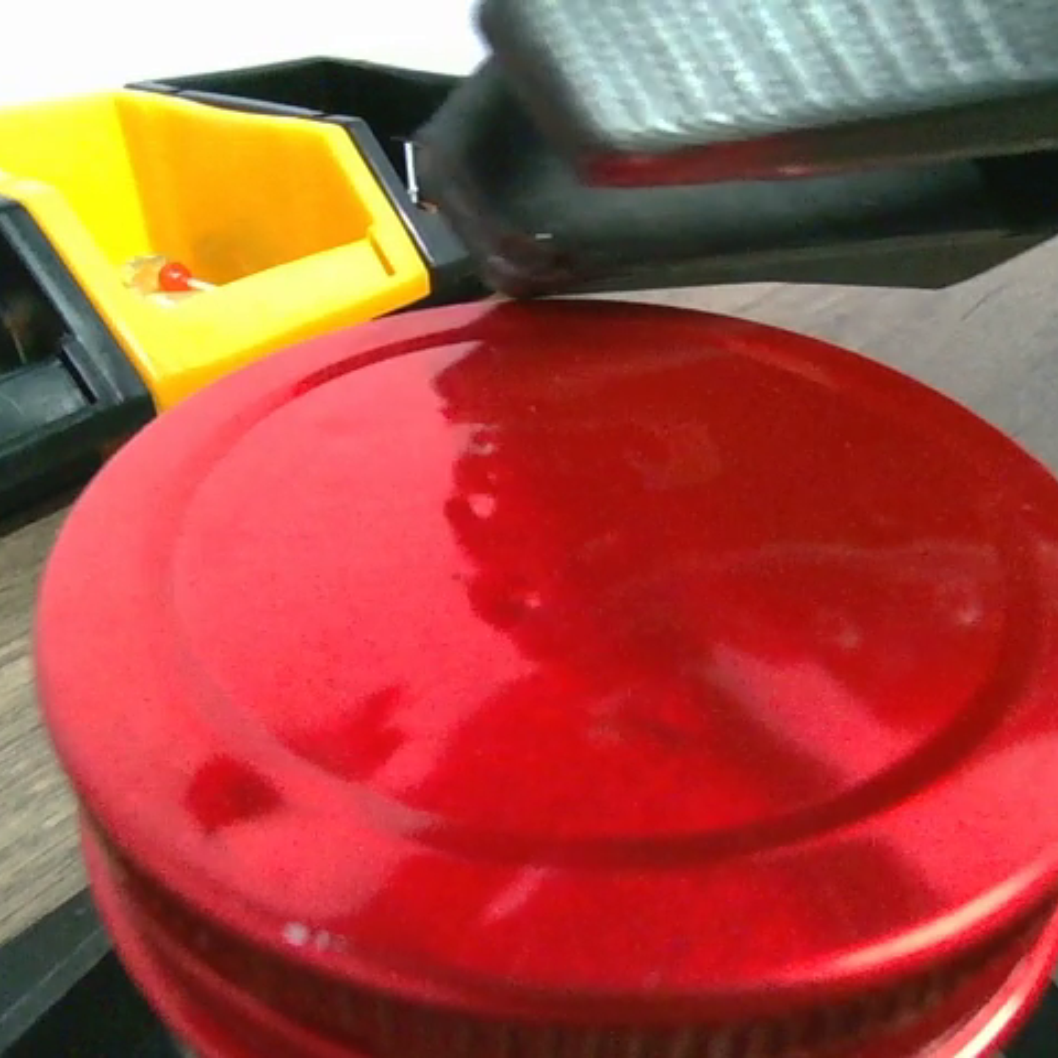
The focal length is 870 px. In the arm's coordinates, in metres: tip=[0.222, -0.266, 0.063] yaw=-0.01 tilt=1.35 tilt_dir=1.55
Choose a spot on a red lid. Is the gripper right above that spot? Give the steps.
Red lid: at (552, 660)
Where the gripper would land: (563, 851)
Error right in the picture ~ -0.004 m
Error up in the picture ~ -0.021 m, after correcting for the viewing angle (in raw pixels, the point is above the landing spot)
Picture right, in the arm's axes = (cos(yaw), sin(yaw)) = (cos(-0.01), sin(-0.01)) = (1.000, -0.010)
Picture up, in the arm's axes = (-sin(yaw), cos(yaw)) = (0.010, 1.000)
Move = error right * picture right + error up * picture up = -0.004 * (1.000, -0.010) + (-0.021) * (0.010, 1.000) = (-0.004, -0.021) m
Goal = tip + move = (0.222, -0.266) + (-0.004, -0.021) = (0.218, -0.287) m
Distance to move = sqrt((-0.004)**2 + (-0.021)**2) = 0.021 m
Lined up (within 0.02 m)? 0.021 >= 0.02, so no
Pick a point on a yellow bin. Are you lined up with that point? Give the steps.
Yellow bin: at (267, 203)
Where the gripper would land: (563, 851)
Error right in the picture ~ -0.118 m
Error up in the picture ~ 0.311 m
Picture right, in the arm's axes = (cos(yaw), sin(yaw)) = (cos(-0.01), sin(-0.01)) = (1.000, -0.010)
Picture up, in the arm's axes = (-sin(yaw), cos(yaw)) = (0.010, 1.000)
Move = error right * picture right + error up * picture up = -0.118 * (1.000, -0.010) + 0.311 * (0.010, 1.000) = (-0.115, 0.312) m
Goal = tip + move = (0.222, -0.266) + (-0.115, 0.312) = (0.107, 0.046) m
Distance to move = sqrt((-0.115)**2 + 0.312**2) = 0.333 m
Lined up (within 0.02 m)? 0.333 >= 0.02, so no
